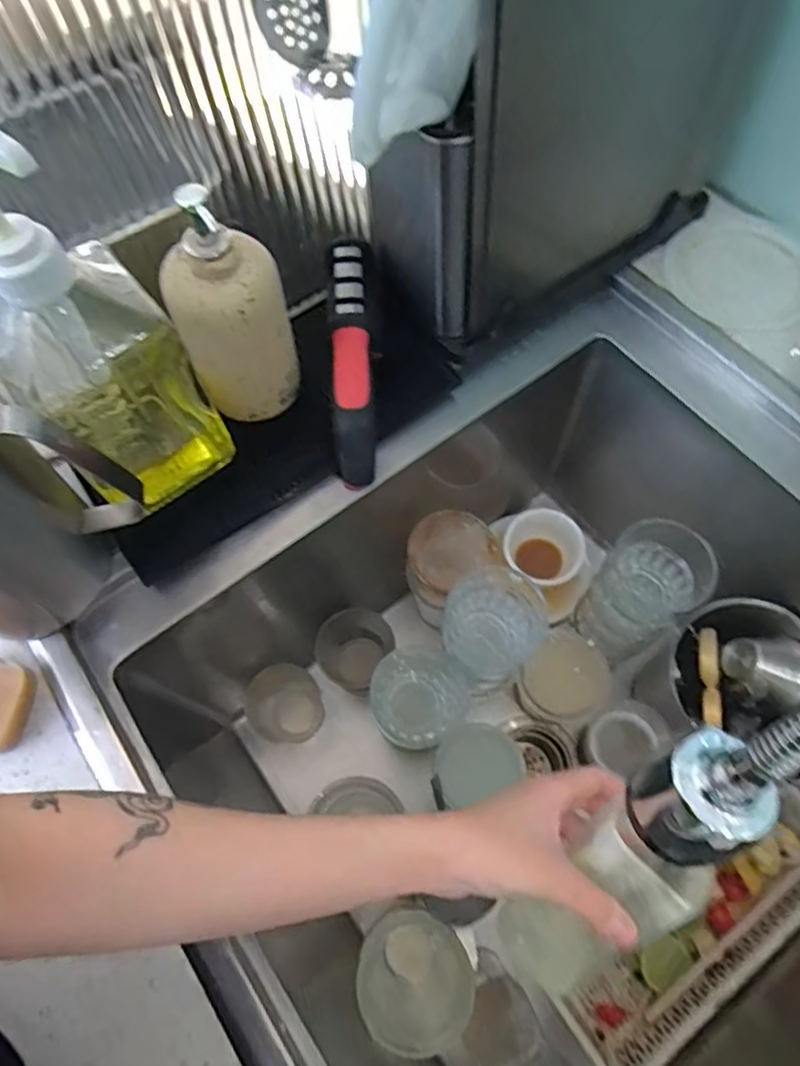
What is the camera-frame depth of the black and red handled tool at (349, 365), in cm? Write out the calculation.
Edge pixels: (349, 239), (355, 488)
True size parallel to the image plane ≈ 20.3 cm
Size in pixels = √((355 - 349)² + (488 - 239)²) = 249 px
Focal length ≈ 630 px
Depth = focal length · true size / size in pixels = 630 · 20.3 / 249 = 51.4 cm
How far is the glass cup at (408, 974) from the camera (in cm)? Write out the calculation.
Edge pixels: (415, 907), (415, 1060)
True size parallel to the image plane ≈ 13.3 cm
Size in pixels = 1060 - 907 = 153 px
Depth = focal length · true size / size in pixels = 630 · 13.3 / 153 = 54.8 cm
